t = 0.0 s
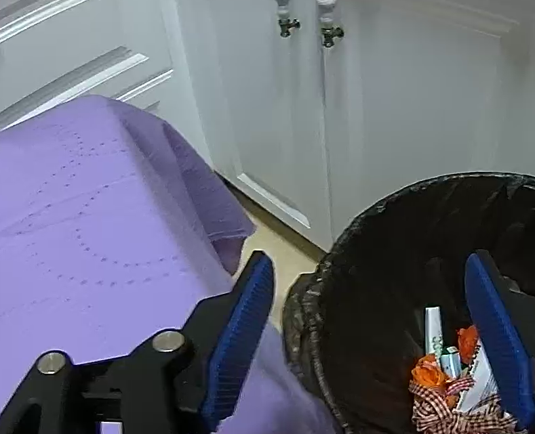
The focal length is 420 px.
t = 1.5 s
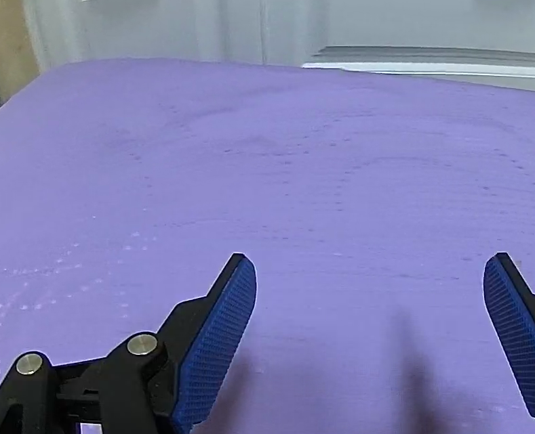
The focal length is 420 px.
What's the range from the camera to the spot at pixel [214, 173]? 265 mm
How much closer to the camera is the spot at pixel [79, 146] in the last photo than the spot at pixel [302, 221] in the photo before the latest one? 553 mm
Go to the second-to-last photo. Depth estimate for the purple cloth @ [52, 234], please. 238 mm
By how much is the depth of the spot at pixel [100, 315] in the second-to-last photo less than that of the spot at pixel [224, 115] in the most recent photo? 114 mm
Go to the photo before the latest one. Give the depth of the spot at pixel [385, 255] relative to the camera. 328 mm
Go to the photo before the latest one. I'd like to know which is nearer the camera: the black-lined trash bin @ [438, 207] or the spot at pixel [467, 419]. The spot at pixel [467, 419]
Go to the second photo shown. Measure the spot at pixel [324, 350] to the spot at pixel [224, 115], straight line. 195 mm
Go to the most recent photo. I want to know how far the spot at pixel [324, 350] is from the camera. 179 mm
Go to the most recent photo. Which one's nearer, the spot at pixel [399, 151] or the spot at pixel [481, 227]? The spot at pixel [481, 227]
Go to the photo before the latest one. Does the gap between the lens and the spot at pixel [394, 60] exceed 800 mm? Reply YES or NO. NO
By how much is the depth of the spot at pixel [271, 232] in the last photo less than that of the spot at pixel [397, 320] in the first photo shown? 122 mm
